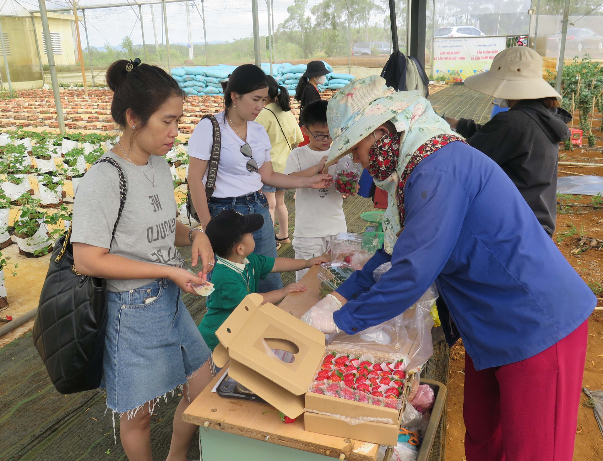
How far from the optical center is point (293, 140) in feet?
13.9

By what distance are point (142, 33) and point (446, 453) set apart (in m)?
11.3

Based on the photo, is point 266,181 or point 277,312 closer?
point 277,312

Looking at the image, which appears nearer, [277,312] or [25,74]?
[277,312]

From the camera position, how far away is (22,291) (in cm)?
341

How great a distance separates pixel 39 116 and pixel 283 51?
7.17m

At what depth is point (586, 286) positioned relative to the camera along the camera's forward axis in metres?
1.32

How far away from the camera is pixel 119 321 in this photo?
1399mm

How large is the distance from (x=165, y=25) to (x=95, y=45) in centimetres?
269

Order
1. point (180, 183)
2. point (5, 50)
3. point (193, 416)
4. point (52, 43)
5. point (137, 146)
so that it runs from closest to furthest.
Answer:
point (193, 416) < point (137, 146) < point (180, 183) < point (5, 50) < point (52, 43)

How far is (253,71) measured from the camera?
2295mm

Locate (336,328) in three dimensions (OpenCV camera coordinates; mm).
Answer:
(103, 290, 1355)

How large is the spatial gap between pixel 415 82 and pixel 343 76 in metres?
10.4

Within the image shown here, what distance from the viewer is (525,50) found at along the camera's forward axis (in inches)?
92.1

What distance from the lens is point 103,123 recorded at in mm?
10969

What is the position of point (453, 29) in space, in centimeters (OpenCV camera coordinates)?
(637, -842, 1911)

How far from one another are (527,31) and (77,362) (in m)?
21.3

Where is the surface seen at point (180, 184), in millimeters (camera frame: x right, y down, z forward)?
(-1435, -544, 5398)

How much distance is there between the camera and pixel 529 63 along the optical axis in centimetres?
224

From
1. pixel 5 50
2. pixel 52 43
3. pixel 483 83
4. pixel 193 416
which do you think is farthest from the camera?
pixel 52 43

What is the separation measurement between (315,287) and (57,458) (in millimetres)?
1302

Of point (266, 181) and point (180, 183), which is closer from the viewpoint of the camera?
point (266, 181)

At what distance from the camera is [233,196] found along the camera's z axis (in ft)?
7.71
